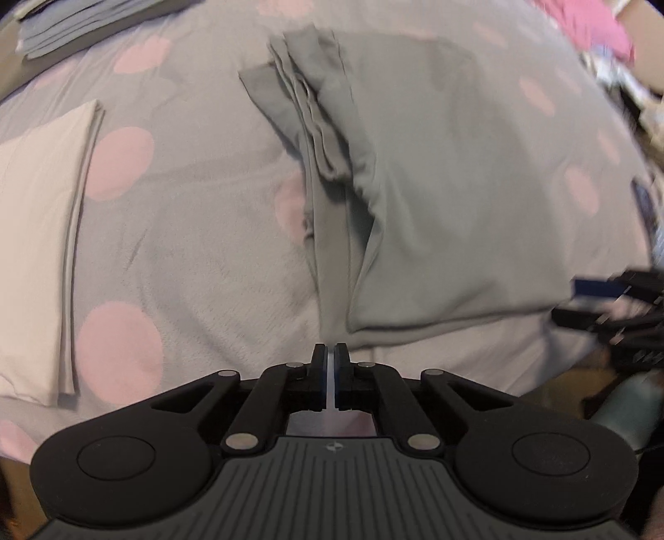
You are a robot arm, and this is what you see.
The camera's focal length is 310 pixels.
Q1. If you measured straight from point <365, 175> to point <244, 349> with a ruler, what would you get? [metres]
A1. 0.131 m.

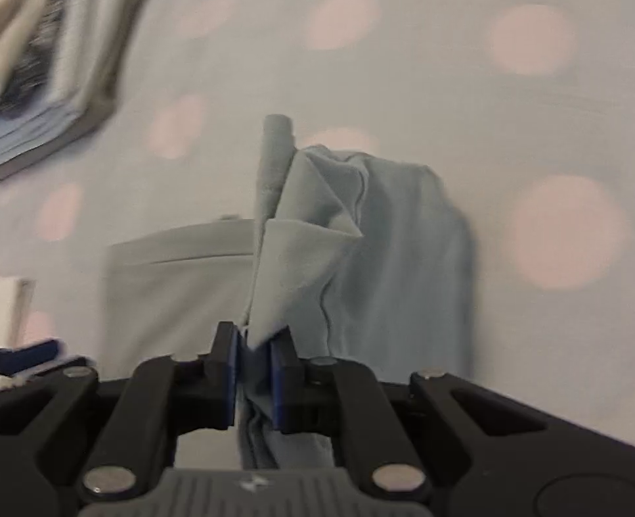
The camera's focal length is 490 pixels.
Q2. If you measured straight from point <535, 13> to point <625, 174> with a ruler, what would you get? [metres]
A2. 0.147 m.

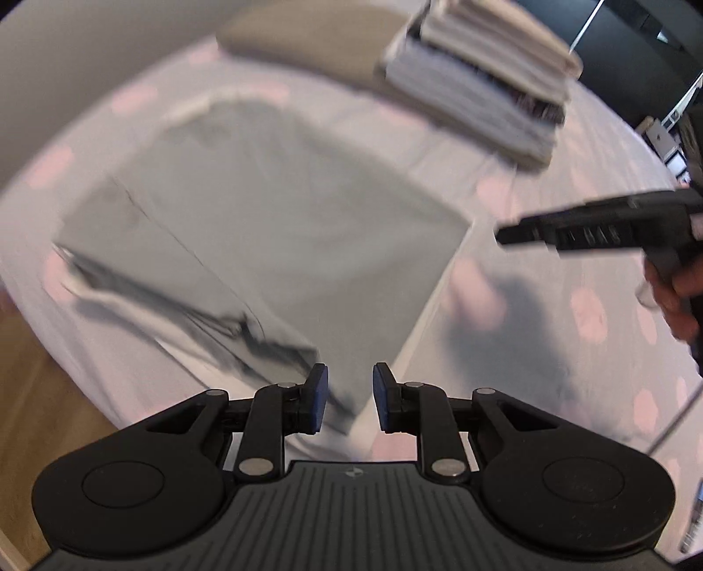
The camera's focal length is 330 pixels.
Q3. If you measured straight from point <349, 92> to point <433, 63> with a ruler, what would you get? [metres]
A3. 0.119 m.

